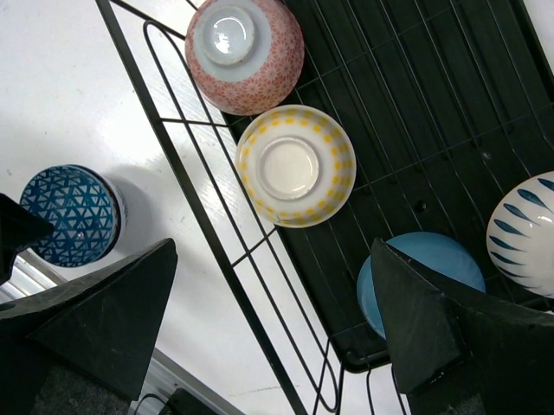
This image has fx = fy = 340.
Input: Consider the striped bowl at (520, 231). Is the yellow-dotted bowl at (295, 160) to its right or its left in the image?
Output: left
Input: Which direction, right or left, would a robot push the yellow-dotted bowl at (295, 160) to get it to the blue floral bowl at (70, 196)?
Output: left
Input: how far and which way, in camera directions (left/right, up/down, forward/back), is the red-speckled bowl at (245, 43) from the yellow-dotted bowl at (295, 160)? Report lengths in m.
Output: 0.042 m to the left / 0.094 m up / 0.014 m back
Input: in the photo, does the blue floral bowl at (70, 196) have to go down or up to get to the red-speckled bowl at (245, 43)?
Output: up
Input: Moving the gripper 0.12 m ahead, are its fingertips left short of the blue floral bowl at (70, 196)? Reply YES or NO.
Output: YES
